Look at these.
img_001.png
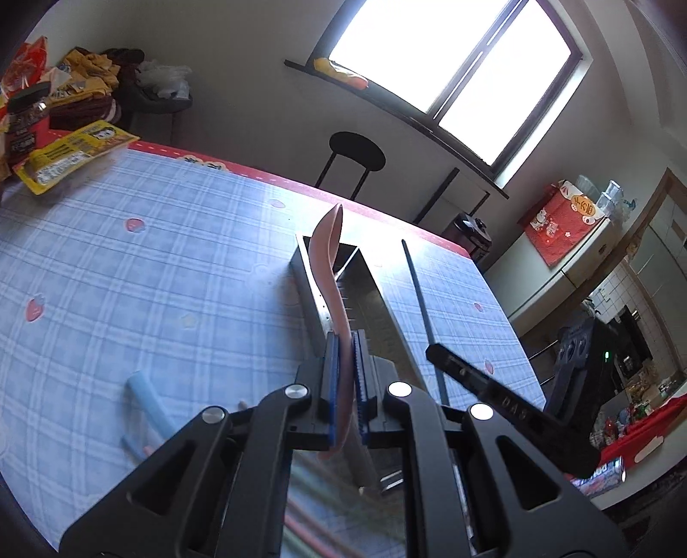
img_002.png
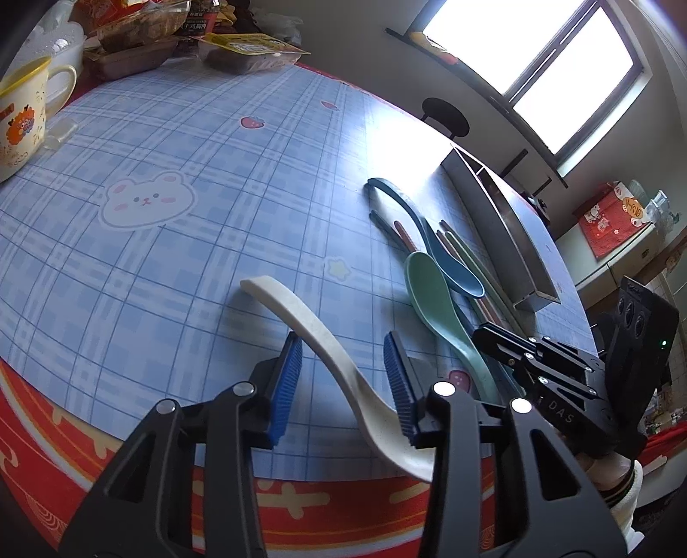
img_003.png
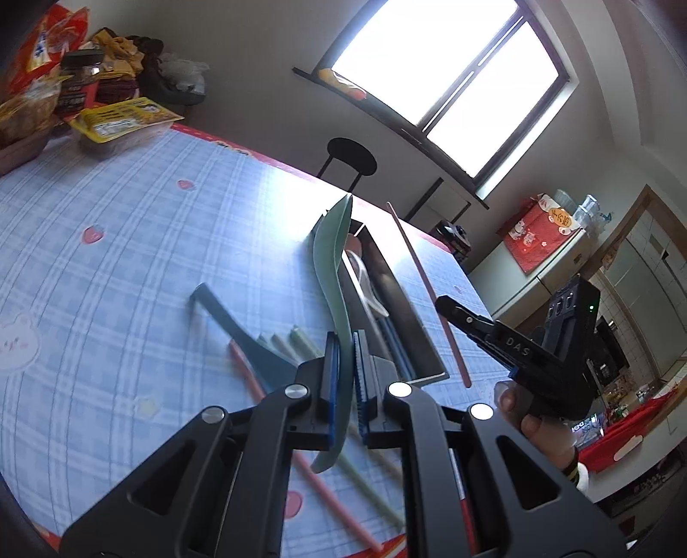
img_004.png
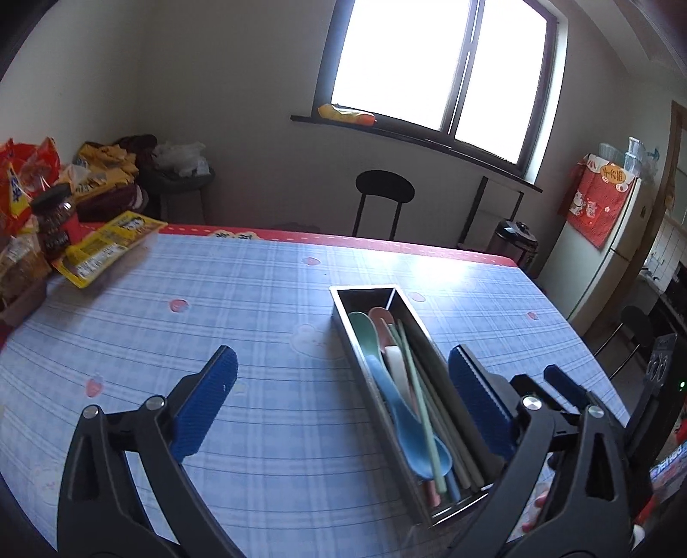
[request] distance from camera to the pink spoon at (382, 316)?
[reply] roughly 0.329 meters
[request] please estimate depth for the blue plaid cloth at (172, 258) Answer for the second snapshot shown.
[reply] roughly 0.121 meters
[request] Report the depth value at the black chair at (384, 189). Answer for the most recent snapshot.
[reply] roughly 1.039 meters
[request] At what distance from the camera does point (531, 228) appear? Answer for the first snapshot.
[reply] roughly 1.531 meters
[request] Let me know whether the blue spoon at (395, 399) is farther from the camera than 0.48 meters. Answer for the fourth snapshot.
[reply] nope
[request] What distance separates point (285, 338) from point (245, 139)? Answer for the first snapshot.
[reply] roughly 1.064 meters
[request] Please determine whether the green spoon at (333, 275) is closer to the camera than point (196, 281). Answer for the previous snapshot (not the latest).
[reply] yep
